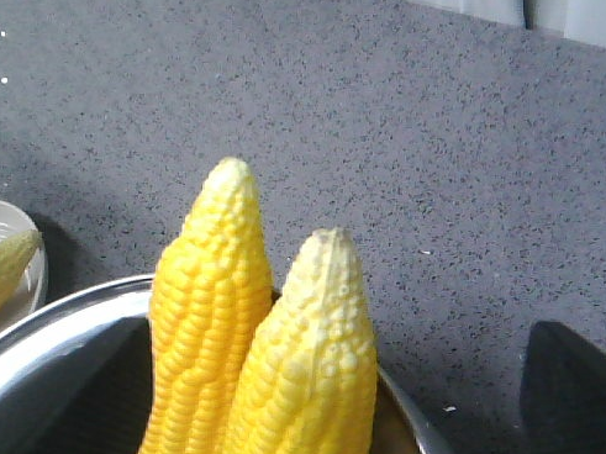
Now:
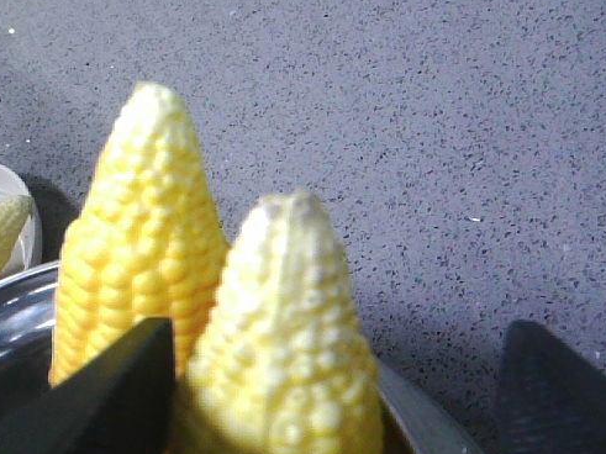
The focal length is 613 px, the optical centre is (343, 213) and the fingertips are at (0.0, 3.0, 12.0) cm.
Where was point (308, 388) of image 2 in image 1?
[339, 344]
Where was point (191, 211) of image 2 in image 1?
[252, 240]
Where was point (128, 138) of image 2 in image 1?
[218, 193]
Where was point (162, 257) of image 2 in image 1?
[234, 270]
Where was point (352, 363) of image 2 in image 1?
[363, 330]
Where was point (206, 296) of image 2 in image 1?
[258, 297]
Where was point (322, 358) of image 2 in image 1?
[347, 326]
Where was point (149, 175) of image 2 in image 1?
[230, 216]
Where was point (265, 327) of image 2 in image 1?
[316, 306]
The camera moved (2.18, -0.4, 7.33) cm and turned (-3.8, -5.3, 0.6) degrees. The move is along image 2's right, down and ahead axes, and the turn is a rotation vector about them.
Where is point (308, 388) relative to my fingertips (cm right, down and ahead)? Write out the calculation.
Same point in image 1: (339, 344)
Lens distortion: small
Corrected for the turn = (339, 344) rotated by (3.8, 5.3, -0.6) degrees = (397, 302)
Shift in x = 397 − 308 = 89 px
Pixels from centre = 397 − 343 = 54 px
Depth = (focal length × move right − pixels from centre × move ahead) / shift = (613 × 2.18 − 54 × 7.33) / 89 = (1336.34 − 395.82) / 89 = 940.52 / 89 = 10.6 cm
Right of the camera = (x − centre x) × depth / focal length = (308 − 343) × 10.6 / 613 = -0.6 cm
Down from the camera = (y − centre y) × depth / focal length = (388 − 213) × 10.6 / 613 = 3.0 cm
From the fingertips = (right, down, depth) − fingertips = (-0.6, 3.0, 10.6) − (0.0, 3.0, 12.0) = (-0.6, 0.0, -1.4) cm
Between the fingers? yes
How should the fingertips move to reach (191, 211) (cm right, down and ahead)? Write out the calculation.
Same point in image 1: (252, 240)
Lens distortion: small
Corrected for the turn = (252, 240) rotated by (3.8, 5.3, -0.6) degrees = (309, 200)
Shift in x = 309 − 191 = 118 px
Pixels from centre = 309 − 343 = -34 px
Depth = (focal length × move right − pixels from centre × move ahead) / shift = (613 × 2.18 − (-34) × 7.33) / 118 = (1336.34 − (-249.22)) / 118 = 1585.56 / 118 = 13.4 cm
Right of the camera = (x − centre x) × depth / focal length = (191 − 343) × 13.4 / 613 = -3.3 cm
Down from the camera = (y − centre y) × depth / focal length = (211 − 213) × 13.4 / 613 = 0.0 cm
From the fingertips = (right, down, depth) − fingertips = (-3.3, 0.0, 13.4) − (0.0, 3.0, 12.0) = (-3.3, -3.0, 1.4) cm
Between the fingers? no
